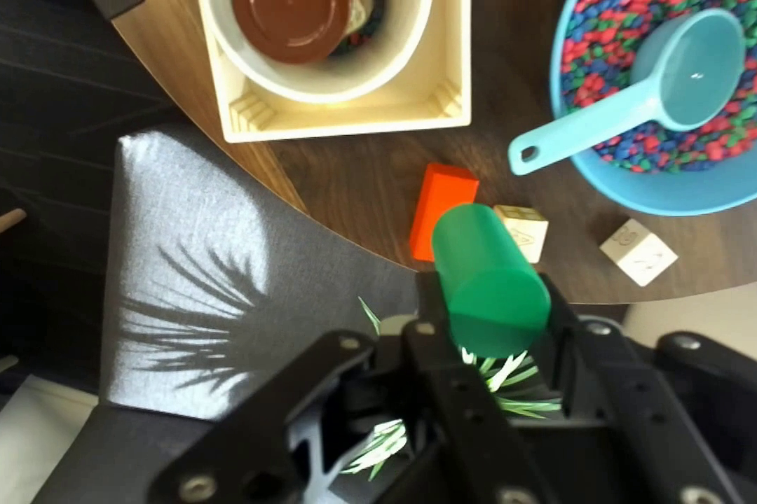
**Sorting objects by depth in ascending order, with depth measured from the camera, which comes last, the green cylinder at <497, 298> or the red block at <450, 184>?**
the red block

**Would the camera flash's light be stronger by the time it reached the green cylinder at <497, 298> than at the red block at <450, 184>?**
yes

